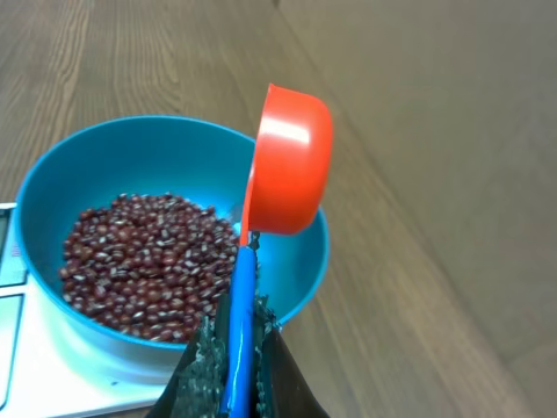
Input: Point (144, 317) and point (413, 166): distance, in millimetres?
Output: 359
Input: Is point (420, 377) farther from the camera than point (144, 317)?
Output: yes
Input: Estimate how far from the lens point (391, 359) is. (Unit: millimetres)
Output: 305
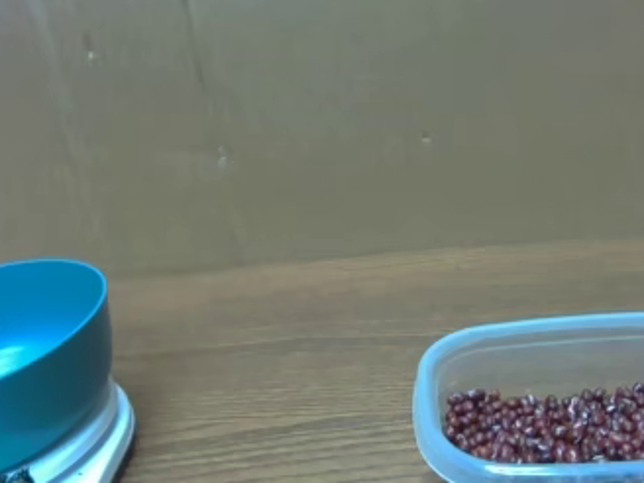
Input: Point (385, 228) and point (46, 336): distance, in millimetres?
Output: 320
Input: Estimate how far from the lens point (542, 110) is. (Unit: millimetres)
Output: 563
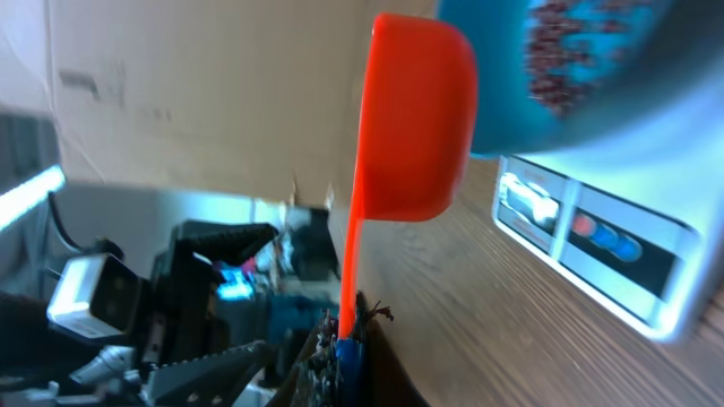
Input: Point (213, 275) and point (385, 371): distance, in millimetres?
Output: 292
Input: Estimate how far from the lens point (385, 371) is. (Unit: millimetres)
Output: 64
